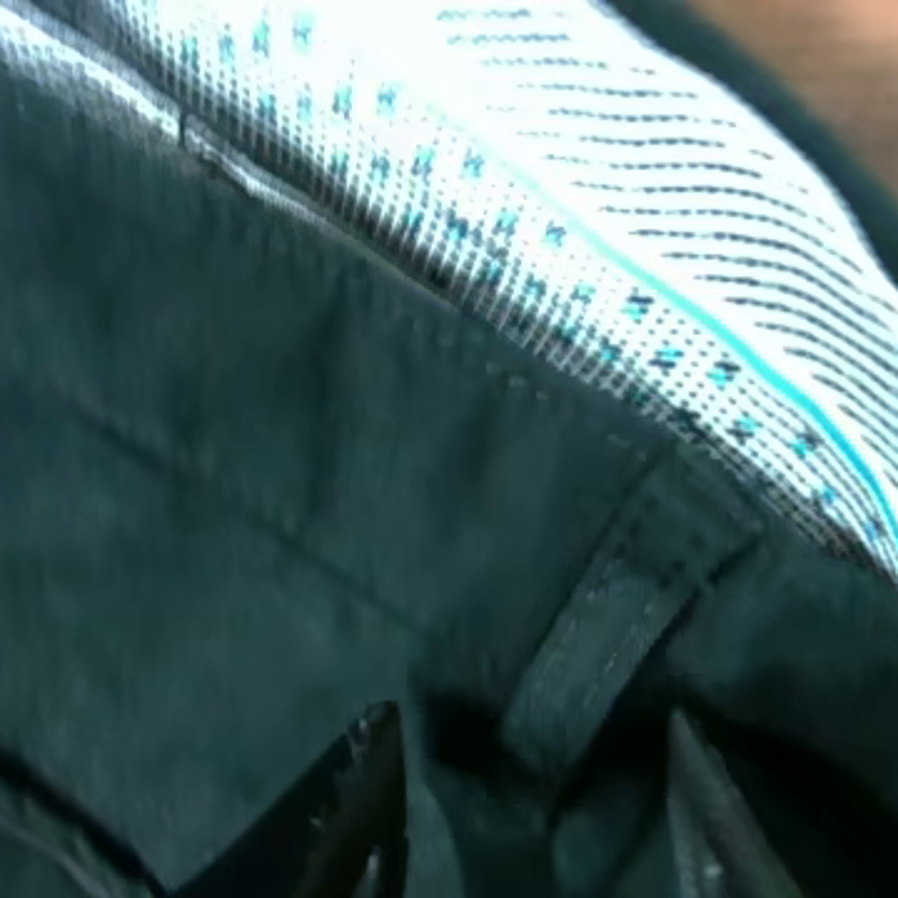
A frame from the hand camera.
Q: I'm aiming for the black fabric at pixel (198, 502): left or right from here?
A: left
Q: The black fabric at pixel (198, 502): how far in front of the fingers, along the direction the hand points? Answer in cm. No need to be exact.
A: 4
